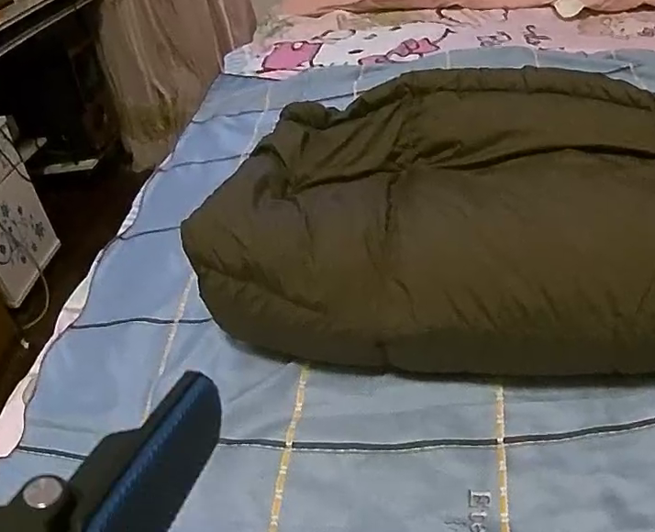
(1) Tell me by how much the surface at (625,70) is farther from the camera than the dark olive padded coat located at (532,228).
Solution: 43.0cm
(2) Tell me by how much the surface at (86,53) is farther from the camera than the surface at (635,105).
Solution: 125.4cm
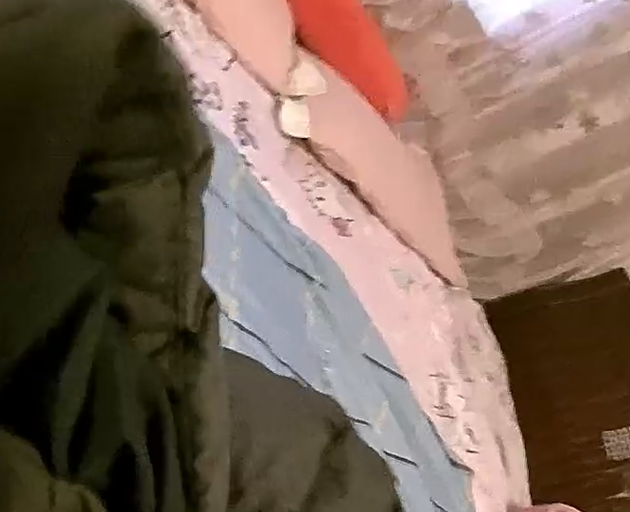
(3) Tell me by how much the surface at (353,41) is farther from the camera than the surface at (19,270).
Solution: 122.7cm
(4) Tell me by how much the orange carrot cushion located at (343,31) is farther from the camera than the surface at (161,396).
Solution: 118.6cm
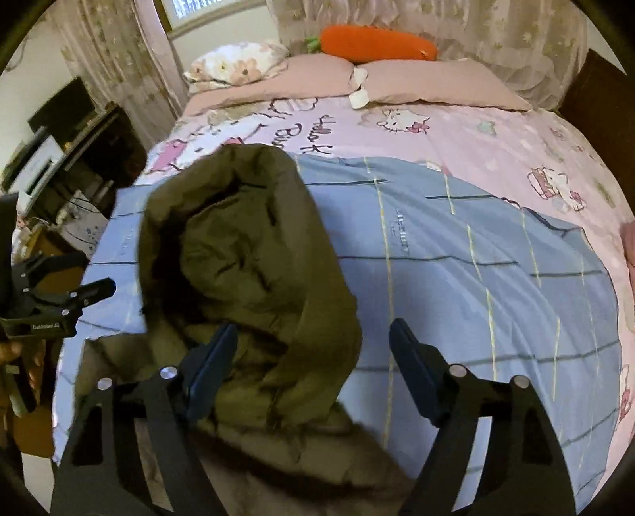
(5) Tell me by how much the surface at (359,73) is farther from the camera than the coat located at (246,254).
Solution: 40.5cm
(6) Tell me by how much the surface at (263,93) is farther from the camera than the surface at (377,179).
Solution: 26.1cm
